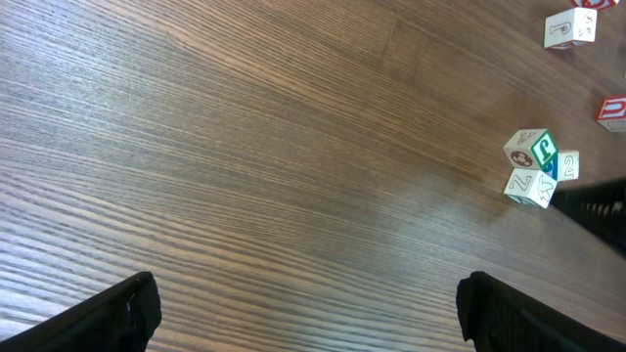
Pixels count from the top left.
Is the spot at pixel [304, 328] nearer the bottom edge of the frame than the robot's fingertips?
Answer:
Yes.
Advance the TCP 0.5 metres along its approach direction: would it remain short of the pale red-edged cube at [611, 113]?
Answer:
No.
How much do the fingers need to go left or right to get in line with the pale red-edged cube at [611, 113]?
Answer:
0.338 metres to the right.
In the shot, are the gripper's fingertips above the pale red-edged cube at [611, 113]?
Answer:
No.
